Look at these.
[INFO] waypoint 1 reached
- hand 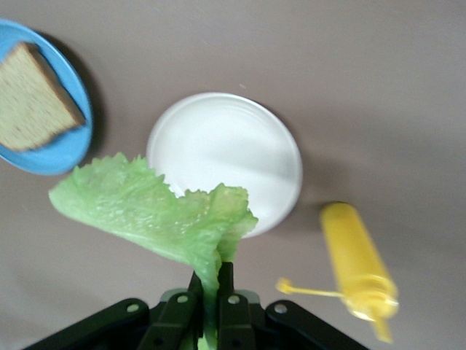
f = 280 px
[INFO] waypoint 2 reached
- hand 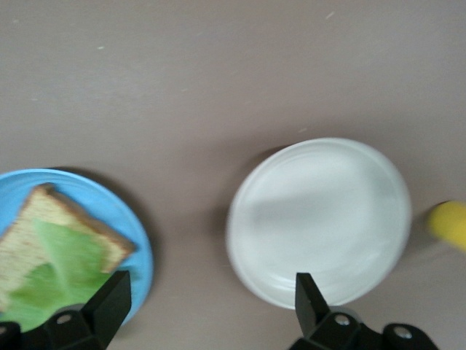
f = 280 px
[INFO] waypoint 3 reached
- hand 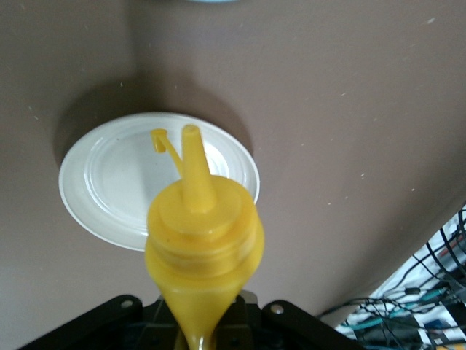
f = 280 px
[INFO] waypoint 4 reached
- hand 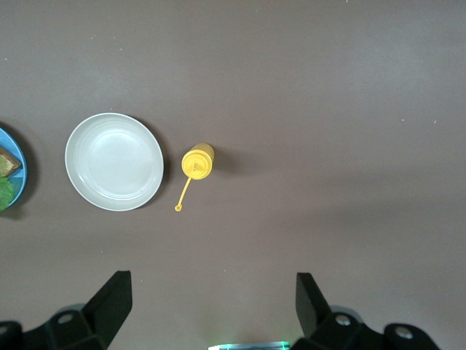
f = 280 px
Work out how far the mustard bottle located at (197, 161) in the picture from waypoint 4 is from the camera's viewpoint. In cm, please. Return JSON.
{"answer_cm": 43.1}
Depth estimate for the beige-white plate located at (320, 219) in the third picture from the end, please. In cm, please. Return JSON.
{"answer_cm": 31.4}
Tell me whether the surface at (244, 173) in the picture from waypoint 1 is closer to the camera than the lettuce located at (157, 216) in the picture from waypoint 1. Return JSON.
{"answer": false}
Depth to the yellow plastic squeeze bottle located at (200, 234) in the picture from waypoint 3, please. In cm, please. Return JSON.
{"answer_cm": 9.5}
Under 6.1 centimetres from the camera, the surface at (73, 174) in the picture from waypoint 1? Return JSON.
{"answer": false}
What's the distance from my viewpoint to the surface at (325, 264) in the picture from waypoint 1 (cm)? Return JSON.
{"answer_cm": 42.2}
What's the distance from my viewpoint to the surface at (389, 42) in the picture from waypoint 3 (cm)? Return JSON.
{"answer_cm": 25.0}
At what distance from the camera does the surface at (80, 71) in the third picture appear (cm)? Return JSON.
{"answer_cm": 22.5}
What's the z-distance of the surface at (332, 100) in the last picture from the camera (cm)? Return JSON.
{"answer_cm": 55.2}
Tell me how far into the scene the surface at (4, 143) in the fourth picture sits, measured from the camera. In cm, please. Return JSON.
{"answer_cm": 56.7}
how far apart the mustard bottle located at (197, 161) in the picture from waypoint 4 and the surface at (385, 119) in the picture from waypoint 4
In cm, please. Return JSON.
{"answer_cm": 38.9}
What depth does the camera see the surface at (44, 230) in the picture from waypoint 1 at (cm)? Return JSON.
{"answer_cm": 49.8}
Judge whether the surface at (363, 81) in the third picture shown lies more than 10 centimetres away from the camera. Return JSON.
{"answer": true}
